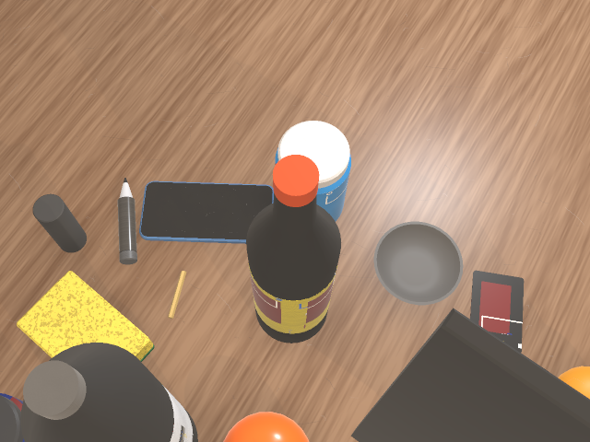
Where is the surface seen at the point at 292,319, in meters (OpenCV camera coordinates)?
(-0.002, 0.088, 0.609)

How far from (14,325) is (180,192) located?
222 millimetres

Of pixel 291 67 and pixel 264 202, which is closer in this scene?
pixel 264 202

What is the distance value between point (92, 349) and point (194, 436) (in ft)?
0.76

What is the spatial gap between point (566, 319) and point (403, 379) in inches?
18.71

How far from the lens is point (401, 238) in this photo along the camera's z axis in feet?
2.40

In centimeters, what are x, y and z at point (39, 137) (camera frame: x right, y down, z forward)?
(-30.0, -9.8, 78.8)

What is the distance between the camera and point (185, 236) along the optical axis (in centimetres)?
73.1

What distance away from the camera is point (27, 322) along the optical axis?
0.67 m

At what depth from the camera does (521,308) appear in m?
0.71

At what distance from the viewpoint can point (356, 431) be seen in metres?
0.48

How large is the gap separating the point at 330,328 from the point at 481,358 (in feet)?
1.60

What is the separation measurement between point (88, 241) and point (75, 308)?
92mm

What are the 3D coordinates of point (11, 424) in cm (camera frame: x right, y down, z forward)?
(-22.7, 16.3, 53.9)

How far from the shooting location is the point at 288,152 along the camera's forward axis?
648mm

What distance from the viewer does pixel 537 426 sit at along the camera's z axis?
0.24 meters

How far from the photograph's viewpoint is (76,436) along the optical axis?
394 mm

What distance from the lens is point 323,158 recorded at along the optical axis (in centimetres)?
64.6

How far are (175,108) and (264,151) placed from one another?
0.12m
